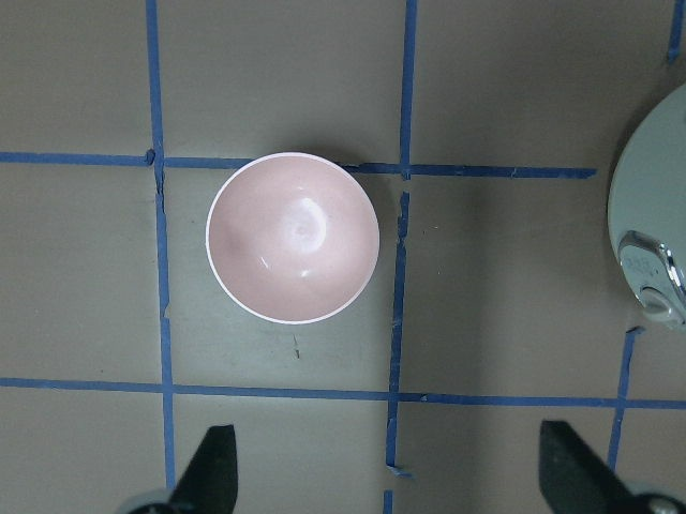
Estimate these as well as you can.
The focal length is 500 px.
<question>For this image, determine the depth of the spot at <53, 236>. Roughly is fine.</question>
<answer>The spot at <53, 236> sits 50 cm from the camera.</answer>
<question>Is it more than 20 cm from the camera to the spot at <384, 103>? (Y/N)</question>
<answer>Y</answer>
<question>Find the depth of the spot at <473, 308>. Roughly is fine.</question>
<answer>The depth of the spot at <473, 308> is 50 cm.</answer>
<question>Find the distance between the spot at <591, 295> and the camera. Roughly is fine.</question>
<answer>The image puts the spot at <591, 295> at a depth of 50 cm.</answer>
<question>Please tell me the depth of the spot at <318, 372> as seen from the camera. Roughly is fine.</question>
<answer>The spot at <318, 372> sits 52 cm from the camera.</answer>
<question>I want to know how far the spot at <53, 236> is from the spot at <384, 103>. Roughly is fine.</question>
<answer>The spot at <384, 103> lies at a distance from the spot at <53, 236> of about 35 cm.</answer>
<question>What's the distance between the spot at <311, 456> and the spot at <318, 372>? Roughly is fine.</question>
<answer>The spot at <311, 456> and the spot at <318, 372> are 10 cm apart.</answer>
